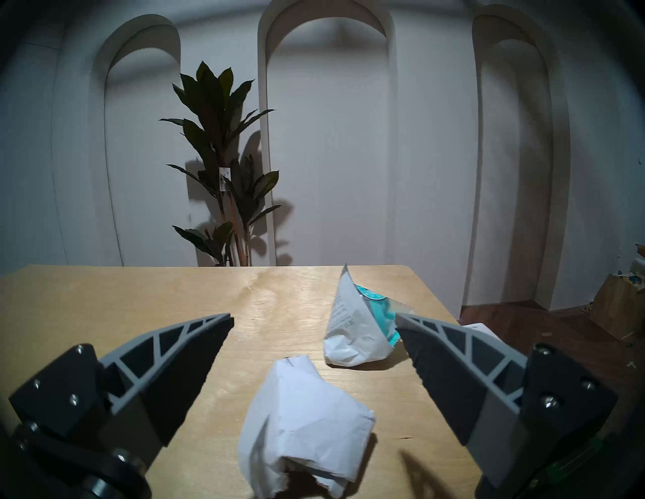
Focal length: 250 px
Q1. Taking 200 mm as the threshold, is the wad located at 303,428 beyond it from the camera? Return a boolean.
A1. False

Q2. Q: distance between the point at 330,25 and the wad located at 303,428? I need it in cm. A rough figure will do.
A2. 197 cm

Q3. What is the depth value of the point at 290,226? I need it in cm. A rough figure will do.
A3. 171 cm

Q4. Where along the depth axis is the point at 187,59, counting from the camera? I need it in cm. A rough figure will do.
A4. 127 cm

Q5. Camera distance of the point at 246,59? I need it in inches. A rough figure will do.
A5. 50 in

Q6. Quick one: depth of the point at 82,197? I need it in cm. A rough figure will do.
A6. 149 cm

